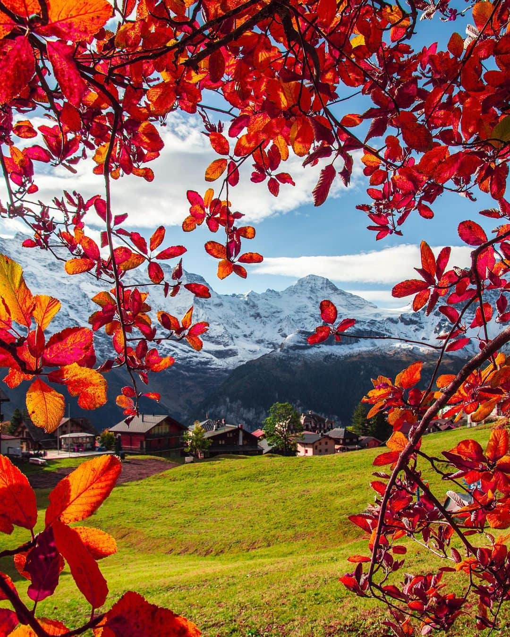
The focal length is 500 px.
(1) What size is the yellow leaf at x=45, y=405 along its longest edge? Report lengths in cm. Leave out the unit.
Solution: 6.5
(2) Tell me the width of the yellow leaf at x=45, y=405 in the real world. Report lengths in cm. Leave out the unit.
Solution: 4.4
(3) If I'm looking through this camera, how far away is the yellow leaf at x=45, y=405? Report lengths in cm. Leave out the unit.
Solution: 58.6
